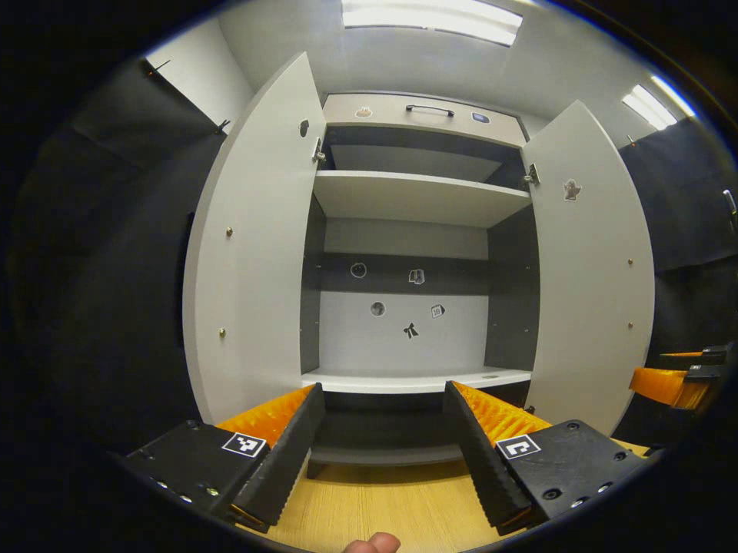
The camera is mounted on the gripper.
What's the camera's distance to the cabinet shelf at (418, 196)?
It's 18.8in away.
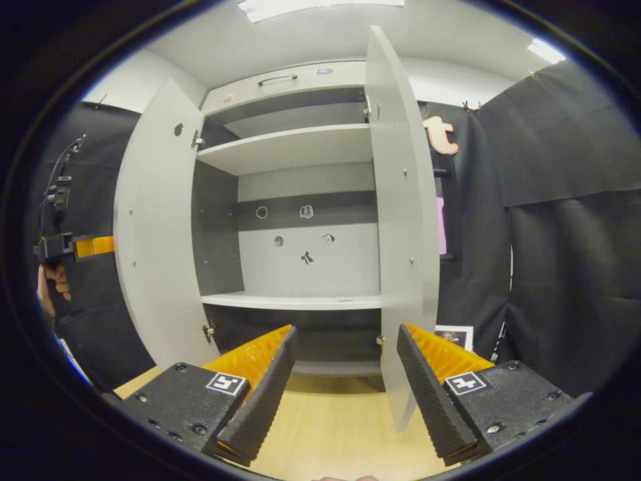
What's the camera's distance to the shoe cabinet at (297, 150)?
It's 8.9in away.
